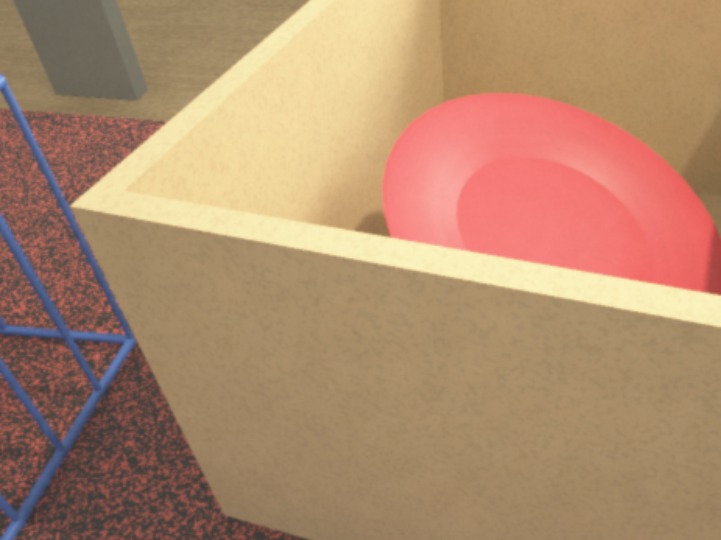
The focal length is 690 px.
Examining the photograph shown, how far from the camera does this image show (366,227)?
49.9cm

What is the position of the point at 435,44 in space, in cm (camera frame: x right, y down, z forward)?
(6.3, -18.7, 56.9)

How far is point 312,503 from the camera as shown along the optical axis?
357 millimetres

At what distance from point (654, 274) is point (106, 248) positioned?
1.002ft

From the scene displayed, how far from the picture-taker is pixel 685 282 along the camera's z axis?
0.398m

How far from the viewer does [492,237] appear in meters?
0.401

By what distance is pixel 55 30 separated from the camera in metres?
2.166

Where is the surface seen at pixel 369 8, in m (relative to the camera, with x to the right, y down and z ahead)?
(0.007, -0.164, 0.438)

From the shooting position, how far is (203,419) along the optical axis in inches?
13.30

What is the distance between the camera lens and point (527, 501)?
281 millimetres

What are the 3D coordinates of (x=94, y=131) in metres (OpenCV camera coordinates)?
(-0.273, -0.144, 0.764)

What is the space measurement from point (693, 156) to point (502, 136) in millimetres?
216

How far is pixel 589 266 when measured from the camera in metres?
0.401

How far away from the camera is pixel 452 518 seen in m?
0.314
